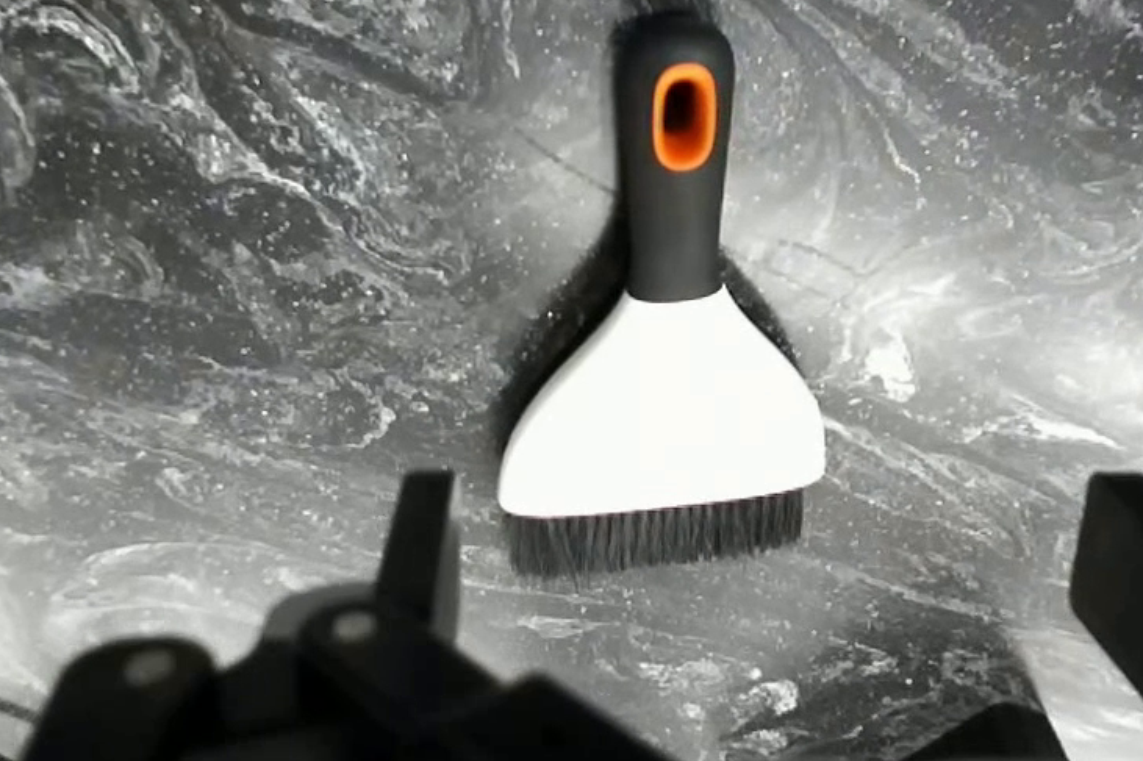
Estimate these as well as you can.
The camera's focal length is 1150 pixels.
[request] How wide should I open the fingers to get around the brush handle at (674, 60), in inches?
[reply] 1.4 in
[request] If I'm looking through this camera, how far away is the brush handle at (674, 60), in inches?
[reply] 14.7 in
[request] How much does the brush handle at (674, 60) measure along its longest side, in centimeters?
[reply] 10.5 cm
